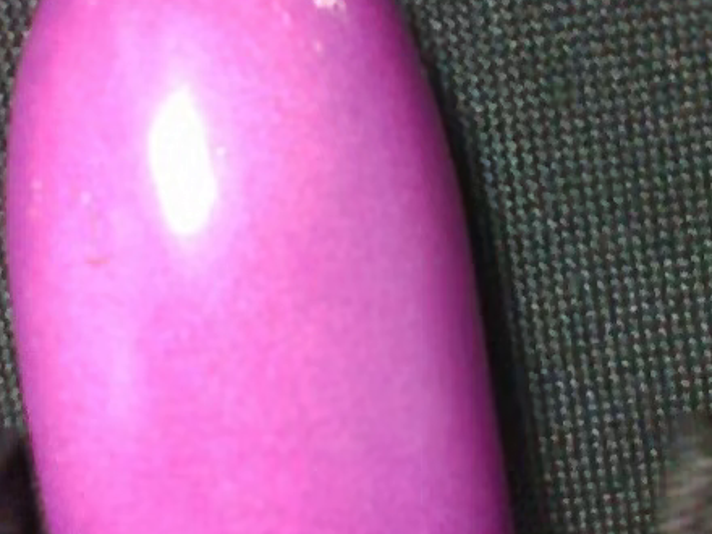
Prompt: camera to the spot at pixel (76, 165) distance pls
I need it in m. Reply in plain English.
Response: Seen from the camera, the spot at pixel (76, 165) lies at a depth of 0.089 m.

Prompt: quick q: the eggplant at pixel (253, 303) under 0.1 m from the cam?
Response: Yes

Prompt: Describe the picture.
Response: A close-up of a glossy, rounded pink-purple object, possibly an eggplant, against a dark woven fabric.

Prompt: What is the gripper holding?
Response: Can't tell; no clear grip visible

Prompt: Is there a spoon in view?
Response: No, there is no spoon in view.

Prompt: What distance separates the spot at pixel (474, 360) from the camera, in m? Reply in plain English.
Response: From where the picture was taken, the spot at pixel (474, 360) is about 0.096 m away.

